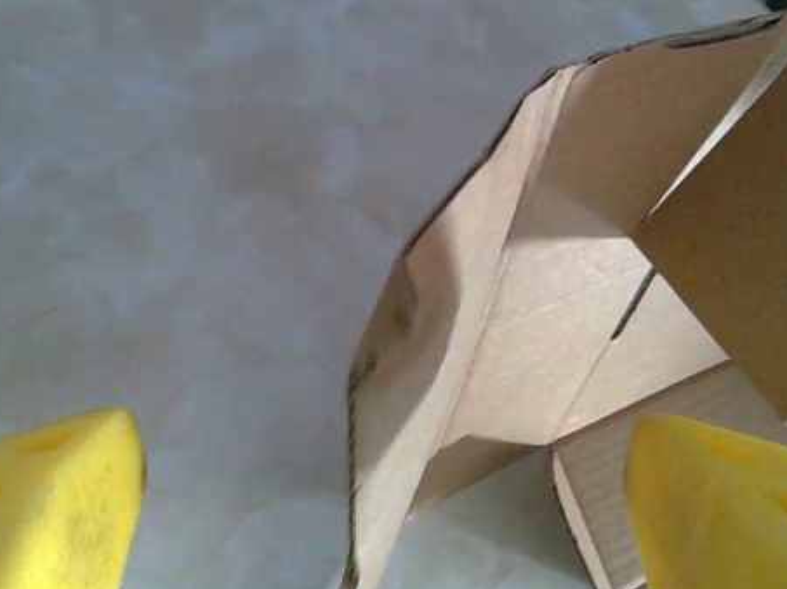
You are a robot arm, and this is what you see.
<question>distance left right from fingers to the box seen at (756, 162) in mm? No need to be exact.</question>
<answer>right by 65 mm</answer>
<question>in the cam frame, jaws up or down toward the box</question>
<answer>up</answer>
